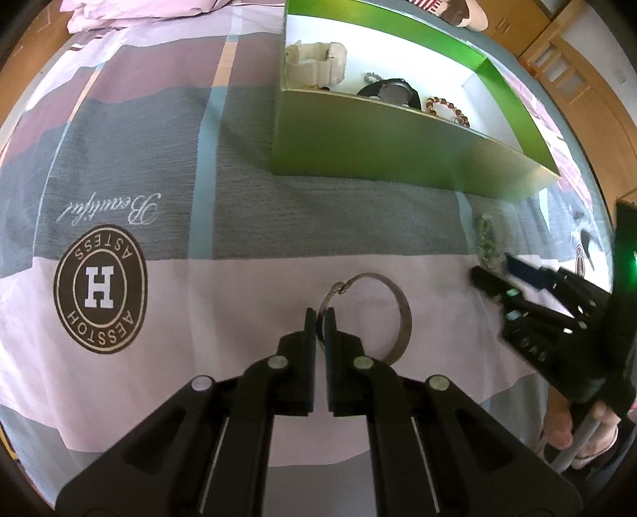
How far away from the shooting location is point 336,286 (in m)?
0.141

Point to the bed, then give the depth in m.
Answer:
(238, 278), 0.131 m

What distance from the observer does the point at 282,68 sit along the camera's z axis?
92 mm

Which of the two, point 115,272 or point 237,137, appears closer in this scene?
point 115,272

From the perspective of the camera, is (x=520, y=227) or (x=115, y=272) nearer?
(x=115, y=272)

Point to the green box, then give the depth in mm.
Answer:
(378, 158), 141 mm

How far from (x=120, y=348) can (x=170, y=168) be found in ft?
0.395

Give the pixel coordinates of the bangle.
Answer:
(370, 318)

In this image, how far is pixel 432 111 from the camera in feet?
0.689

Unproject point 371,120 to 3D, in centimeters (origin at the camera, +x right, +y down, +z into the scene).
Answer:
(2.6, -6.6, 10.7)

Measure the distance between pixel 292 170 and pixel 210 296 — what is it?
0.299ft

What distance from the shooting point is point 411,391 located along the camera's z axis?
0.064 meters

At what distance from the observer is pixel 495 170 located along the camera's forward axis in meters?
0.148

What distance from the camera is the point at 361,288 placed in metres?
0.146

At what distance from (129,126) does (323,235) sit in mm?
184

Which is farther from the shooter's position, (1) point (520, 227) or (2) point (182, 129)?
(1) point (520, 227)

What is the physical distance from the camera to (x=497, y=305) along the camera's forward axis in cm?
17.0

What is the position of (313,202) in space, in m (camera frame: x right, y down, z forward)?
(-0.003, -0.032, 0.153)

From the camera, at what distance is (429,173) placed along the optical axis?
15.9 centimetres

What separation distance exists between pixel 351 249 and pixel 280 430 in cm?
11.9
